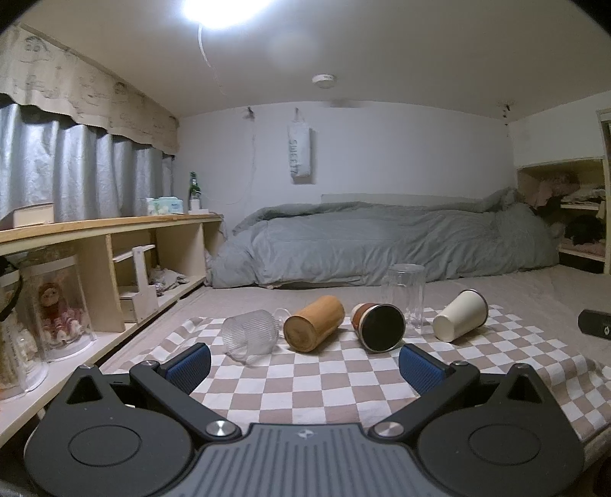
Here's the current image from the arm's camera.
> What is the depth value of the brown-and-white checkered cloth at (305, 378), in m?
The depth is 0.405 metres.
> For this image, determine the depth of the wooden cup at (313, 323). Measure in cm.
The camera is 47.4 centimetres from the wooden cup at (313, 323).
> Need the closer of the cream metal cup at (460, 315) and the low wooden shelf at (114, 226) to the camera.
It looks like the cream metal cup is nearer.
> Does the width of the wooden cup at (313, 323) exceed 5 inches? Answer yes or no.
No
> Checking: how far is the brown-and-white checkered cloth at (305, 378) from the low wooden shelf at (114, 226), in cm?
Estimated: 57.8 centimetres.
